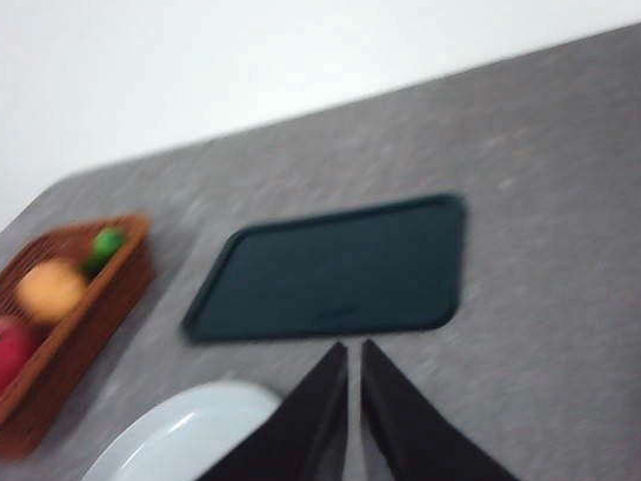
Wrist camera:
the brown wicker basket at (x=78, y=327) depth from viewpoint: 51.3 cm
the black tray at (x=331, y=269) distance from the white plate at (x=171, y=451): 19.6 cm
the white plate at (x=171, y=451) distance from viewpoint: 40.8 cm
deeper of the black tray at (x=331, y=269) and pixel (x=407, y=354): The black tray at (x=331, y=269)
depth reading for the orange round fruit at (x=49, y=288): 55.6 cm
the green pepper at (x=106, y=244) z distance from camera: 56.1 cm
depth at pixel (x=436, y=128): 61.1 cm
